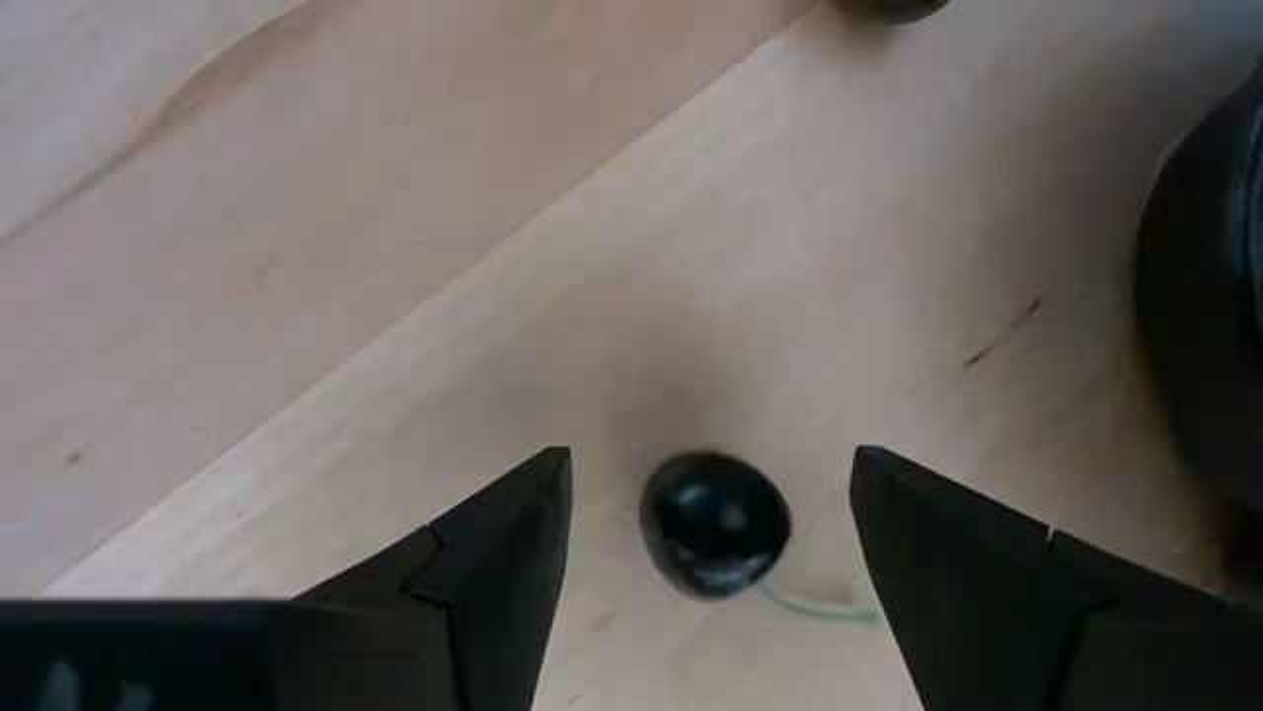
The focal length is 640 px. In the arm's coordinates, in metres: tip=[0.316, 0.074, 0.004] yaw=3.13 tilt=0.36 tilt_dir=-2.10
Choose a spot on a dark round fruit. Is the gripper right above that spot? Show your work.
Dark round fruit: pixel (715, 524)
Where the gripper would land: (695, 473)
Error right in the picture ≈ 0.002 m
Error up in the picture ≈ -0.008 m
Picture right, in the arm's axes = (cos(yaw), sin(yaw)) = (cos(3.13), sin(3.13)) = (-1.000, 0.012)
Picture up, in the arm's axes = (-sin(yaw), cos(yaw)) = (-0.012, -1.000)
Move = error right · picture right + error up · picture up = 0.002 · (-1.000, 0.012) + (-0.008) · (-0.012, -1.000) = (-0.002, 0.008) m
New position = tip + move = (0.316, 0.074) + (-0.002, 0.008) = (0.314, 0.082) m
Length of the move = √((-0.002)² + 0.008²) = 0.008 m
Lined up (within 0.02 m)? 0.008 < 0.02, so yes
